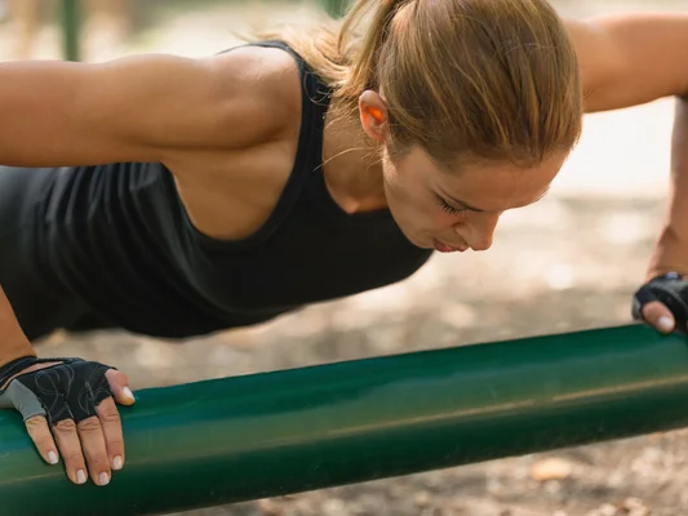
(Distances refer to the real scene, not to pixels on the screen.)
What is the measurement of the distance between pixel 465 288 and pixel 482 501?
240 cm

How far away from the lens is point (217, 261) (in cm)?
293

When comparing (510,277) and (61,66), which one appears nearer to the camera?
(61,66)

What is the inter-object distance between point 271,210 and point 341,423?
0.78 metres

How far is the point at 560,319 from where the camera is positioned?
562 centimetres

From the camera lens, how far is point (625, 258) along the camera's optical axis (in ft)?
21.1

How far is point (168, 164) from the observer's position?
8.66 feet

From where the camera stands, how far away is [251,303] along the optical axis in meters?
3.16

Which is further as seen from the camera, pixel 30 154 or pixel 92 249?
pixel 92 249

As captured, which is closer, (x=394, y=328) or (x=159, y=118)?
(x=159, y=118)

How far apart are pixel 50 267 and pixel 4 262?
82 millimetres

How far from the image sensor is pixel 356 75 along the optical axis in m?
2.50

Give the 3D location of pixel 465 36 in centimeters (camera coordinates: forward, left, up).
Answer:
(216, -14, 26)

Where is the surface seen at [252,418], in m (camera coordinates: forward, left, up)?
(2.04, 0.10, -0.18)

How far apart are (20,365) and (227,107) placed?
21.0 inches

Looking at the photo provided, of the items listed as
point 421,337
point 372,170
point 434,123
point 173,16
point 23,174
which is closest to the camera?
point 434,123

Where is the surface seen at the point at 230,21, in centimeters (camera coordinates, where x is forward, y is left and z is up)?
(1765, 108, 225)

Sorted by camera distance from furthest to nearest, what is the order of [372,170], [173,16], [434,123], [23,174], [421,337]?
[173,16]
[421,337]
[23,174]
[372,170]
[434,123]

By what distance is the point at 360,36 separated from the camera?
254 cm

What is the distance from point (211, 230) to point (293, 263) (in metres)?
0.18

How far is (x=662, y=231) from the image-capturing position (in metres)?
3.00

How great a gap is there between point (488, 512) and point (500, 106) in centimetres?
174

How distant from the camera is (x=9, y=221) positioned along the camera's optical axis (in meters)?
3.27
